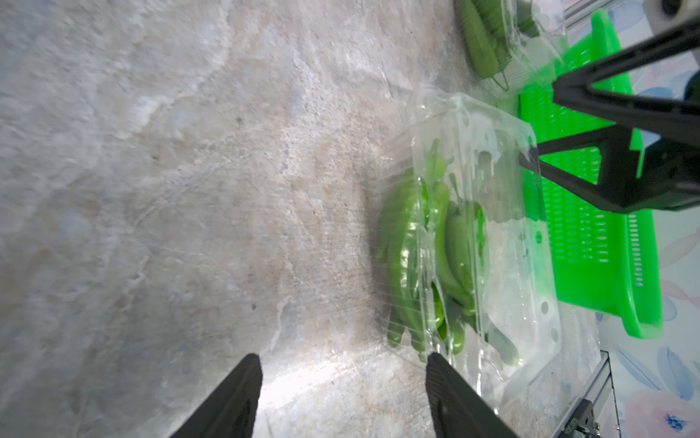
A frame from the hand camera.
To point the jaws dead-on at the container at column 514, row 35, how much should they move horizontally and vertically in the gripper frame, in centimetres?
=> 18.2 to the right and 13.8 up
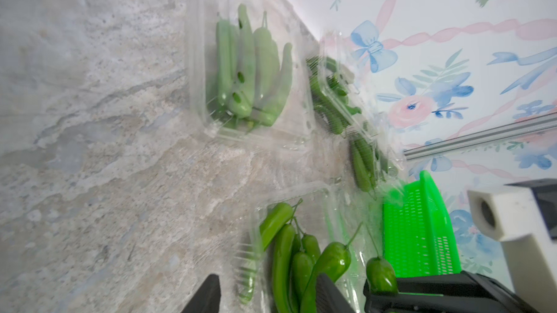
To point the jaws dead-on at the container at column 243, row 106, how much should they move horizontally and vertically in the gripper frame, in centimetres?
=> 1.8 to the left and 5.6 up
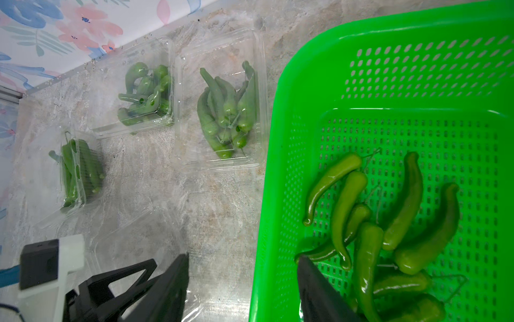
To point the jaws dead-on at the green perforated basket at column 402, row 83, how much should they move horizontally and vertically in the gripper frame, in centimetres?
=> 16.3 to the right and 7.1 up
